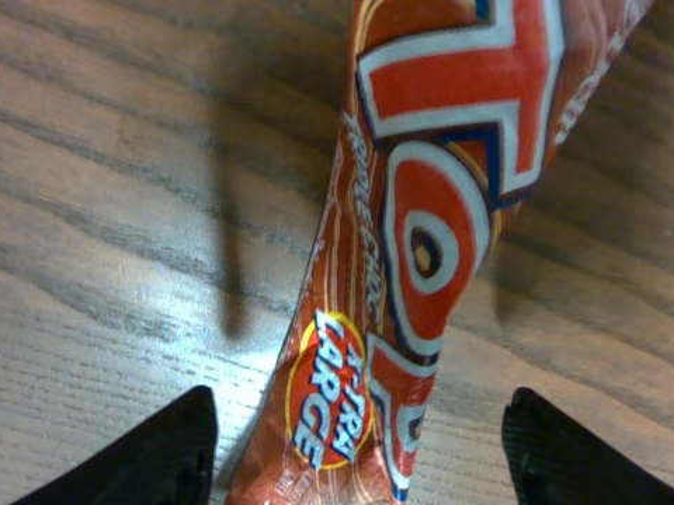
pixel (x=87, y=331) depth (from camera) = 4.3 inches
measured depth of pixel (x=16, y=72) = 3.7 inches
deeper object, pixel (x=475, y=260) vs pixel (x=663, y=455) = pixel (x=663, y=455)
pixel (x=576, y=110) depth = 2.6 inches
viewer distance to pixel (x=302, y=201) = 4.0 inches
